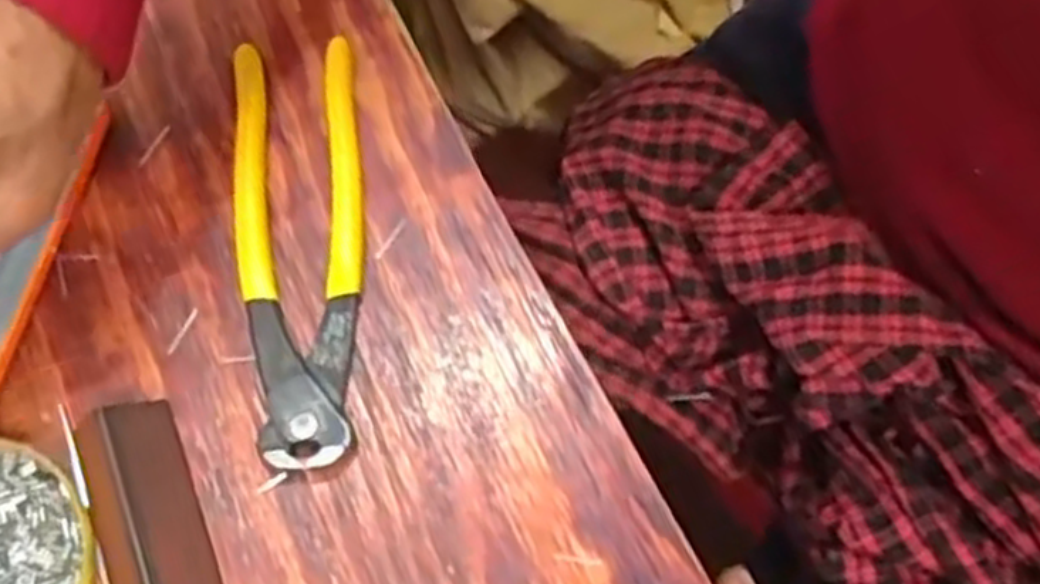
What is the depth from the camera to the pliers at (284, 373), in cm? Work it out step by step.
Edge pixels: (330, 41), (330, 469)
Real size parallel to the image plane ≈ 15.7 cm
Size in the image = 469 − 41 = 428 px
Focal length ≈ 1060 px
Distance from the camera = focal length × real size / size in the image = 1060 × 15.7 / 428 = 38.9 cm
